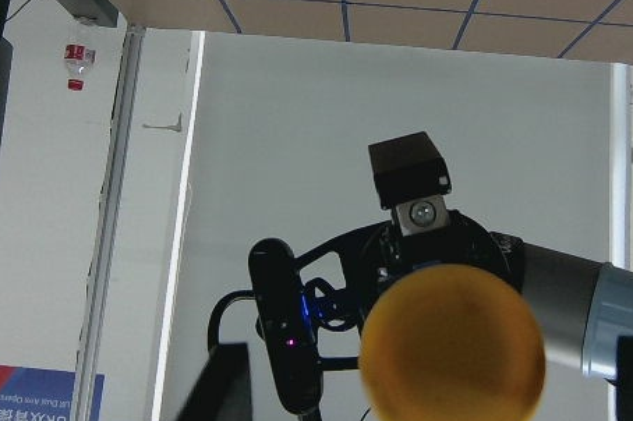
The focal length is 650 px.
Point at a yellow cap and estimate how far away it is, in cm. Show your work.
Location: (452, 363)
Opposite edges: (359, 361), (544, 361)
Size in the image = 544 - 359 = 185 px
Physical size ≈ 6.1 cm
Depth = focal length * physical size / size in the image = 650 * 6.1 / 185 = 21.4 cm
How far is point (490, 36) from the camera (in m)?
1.351
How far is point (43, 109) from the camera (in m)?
2.529
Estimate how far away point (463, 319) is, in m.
0.213
